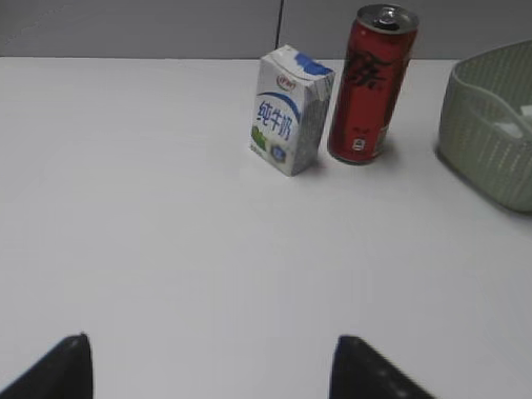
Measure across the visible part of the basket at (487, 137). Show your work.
True size ~ 14.2 cm
Edges: (487, 53), (487, 195)
Size in the image = 195 - 53 = 142 px
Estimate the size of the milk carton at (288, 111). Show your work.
True size ~ 10.7 cm
Edges: (277, 167), (300, 54)
Size in the image = sqrt((300 - 277)**2 + (167 - 54)**2) = 115 px
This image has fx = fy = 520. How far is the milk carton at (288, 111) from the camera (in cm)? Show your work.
Depth = focal length * true size / size in the image = 520 * 10.7 / 115 = 48.4 cm
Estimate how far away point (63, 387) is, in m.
0.10
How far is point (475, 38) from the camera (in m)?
0.68
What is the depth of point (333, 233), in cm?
45.9
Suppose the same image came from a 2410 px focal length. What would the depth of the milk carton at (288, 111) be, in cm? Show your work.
Depth = focal length * true size / size in the image = 2410 * 10.7 / 115 = 224.2 cm
